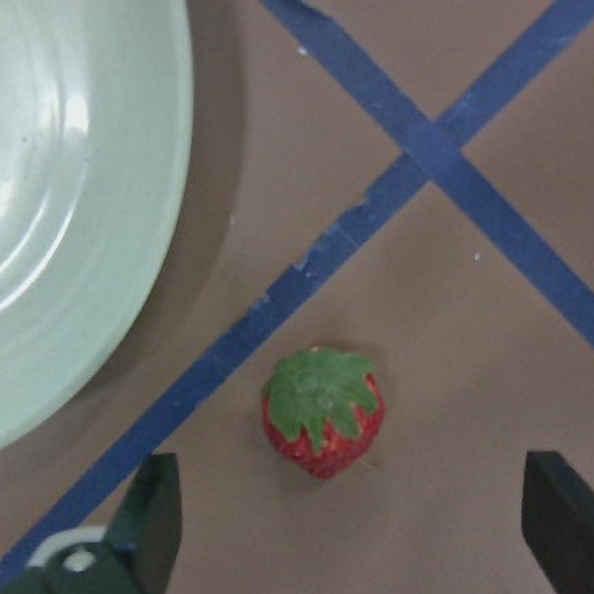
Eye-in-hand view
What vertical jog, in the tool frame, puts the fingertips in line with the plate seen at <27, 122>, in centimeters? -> Go 8.7cm up.
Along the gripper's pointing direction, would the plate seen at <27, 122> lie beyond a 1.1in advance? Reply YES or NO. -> NO
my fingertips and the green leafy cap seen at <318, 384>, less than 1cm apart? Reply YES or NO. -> NO
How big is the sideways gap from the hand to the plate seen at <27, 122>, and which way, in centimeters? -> 8.0cm left or so.
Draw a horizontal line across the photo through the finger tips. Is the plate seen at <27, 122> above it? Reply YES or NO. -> YES.
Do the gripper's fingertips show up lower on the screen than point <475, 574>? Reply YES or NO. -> NO.
